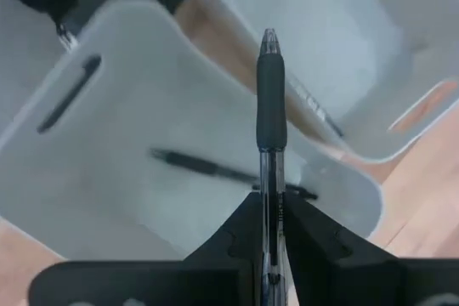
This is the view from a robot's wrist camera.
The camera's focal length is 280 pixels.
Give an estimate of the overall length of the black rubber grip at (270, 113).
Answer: about 3.4 centimeters
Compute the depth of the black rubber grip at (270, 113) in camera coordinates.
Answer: about 9.6 centimeters
